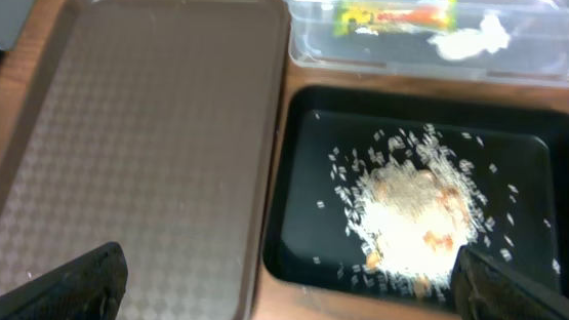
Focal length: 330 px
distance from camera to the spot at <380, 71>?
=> Approx. 0.366 m
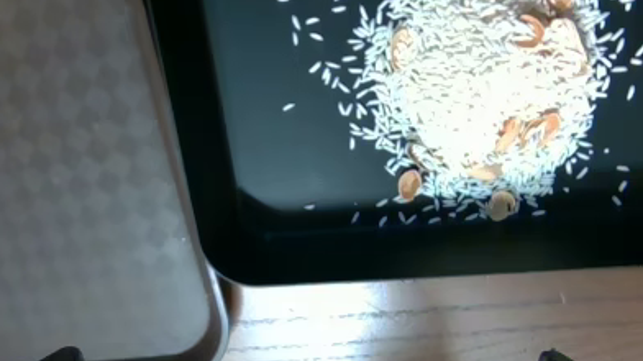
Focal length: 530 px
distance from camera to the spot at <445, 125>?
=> Approx. 0.250 m
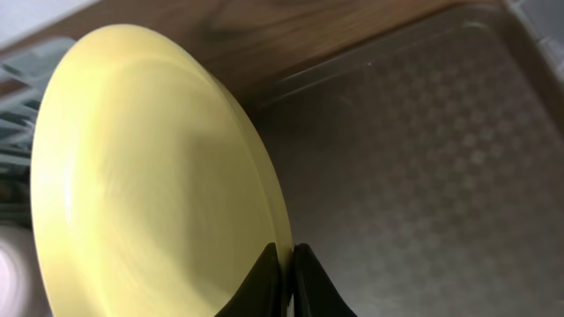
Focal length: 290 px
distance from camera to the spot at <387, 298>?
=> Approx. 0.256 m
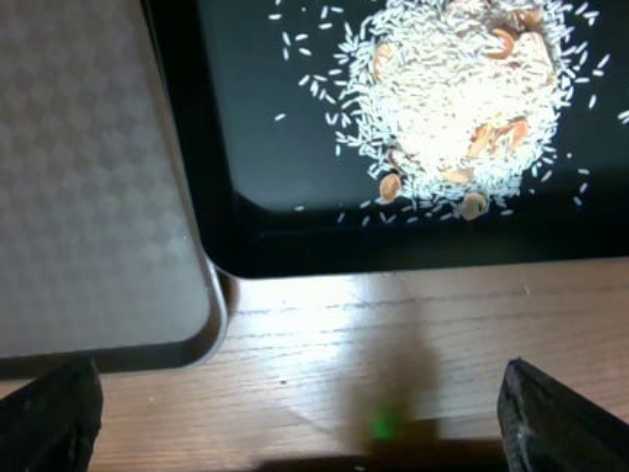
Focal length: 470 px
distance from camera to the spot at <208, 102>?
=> Approx. 0.250 m
